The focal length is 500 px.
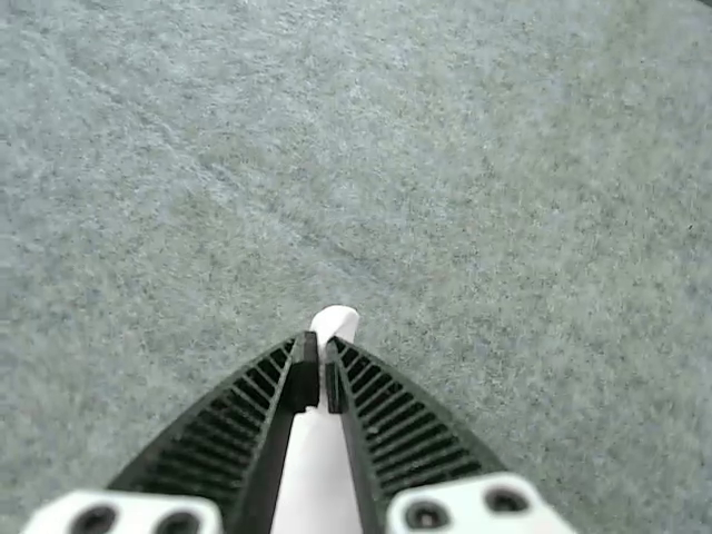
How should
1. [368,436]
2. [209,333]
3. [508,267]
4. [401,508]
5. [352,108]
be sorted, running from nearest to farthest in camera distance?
[401,508] < [368,436] < [209,333] < [508,267] < [352,108]

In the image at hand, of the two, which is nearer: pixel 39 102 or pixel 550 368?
pixel 550 368

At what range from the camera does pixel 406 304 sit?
216mm

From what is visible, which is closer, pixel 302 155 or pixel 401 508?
pixel 401 508

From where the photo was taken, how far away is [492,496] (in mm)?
75

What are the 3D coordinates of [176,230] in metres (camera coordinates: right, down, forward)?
(-0.073, -0.014, 0.219)

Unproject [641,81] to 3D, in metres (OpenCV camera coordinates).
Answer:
(0.168, -0.103, 0.289)

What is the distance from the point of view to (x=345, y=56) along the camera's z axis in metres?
0.272

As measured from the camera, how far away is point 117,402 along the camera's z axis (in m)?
0.187

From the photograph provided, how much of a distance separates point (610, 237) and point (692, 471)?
0.104 meters

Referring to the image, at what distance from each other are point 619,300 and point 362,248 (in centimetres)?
11.7

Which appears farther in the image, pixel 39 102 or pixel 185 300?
pixel 39 102

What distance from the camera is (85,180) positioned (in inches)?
8.81

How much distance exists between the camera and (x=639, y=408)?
0.208 metres

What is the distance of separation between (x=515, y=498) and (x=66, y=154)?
231 mm

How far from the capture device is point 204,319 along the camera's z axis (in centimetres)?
20.4

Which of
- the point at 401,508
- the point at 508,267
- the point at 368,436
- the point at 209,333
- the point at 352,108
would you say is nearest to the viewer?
the point at 401,508

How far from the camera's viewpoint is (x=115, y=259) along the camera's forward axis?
0.690ft

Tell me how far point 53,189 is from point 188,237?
0.062 m

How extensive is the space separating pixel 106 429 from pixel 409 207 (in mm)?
154

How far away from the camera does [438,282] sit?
222 mm

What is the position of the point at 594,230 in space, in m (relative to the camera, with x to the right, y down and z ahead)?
(0.118, -0.015, 0.242)

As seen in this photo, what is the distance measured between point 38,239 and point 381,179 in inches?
5.91
